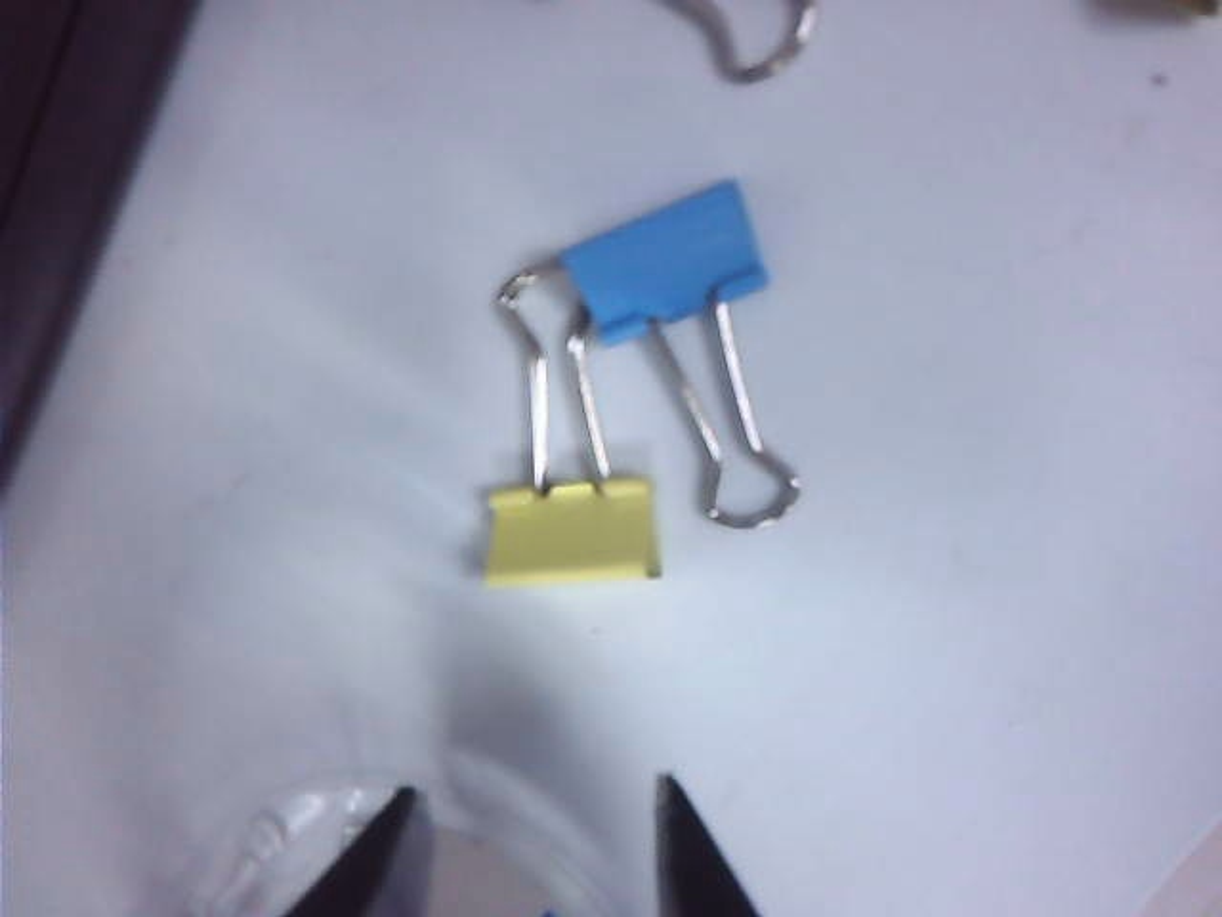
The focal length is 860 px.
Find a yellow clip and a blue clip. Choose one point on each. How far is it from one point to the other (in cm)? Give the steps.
Yellow clip: pixel (575, 533), depth: about 13.0 cm
Blue clip: pixel (680, 258), depth: about 11.9 cm
Offset across the image: about 4.2 cm
Depth offset = 13.0 - 11.9 = 1.1 cm
Distance = sqrt(offset across the image^2 + depth offset^2) = sqrt(4.2^2 + 1.1^2) = 4.3 cm
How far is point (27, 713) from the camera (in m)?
0.169
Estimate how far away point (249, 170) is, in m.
0.140
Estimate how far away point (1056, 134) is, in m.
0.113
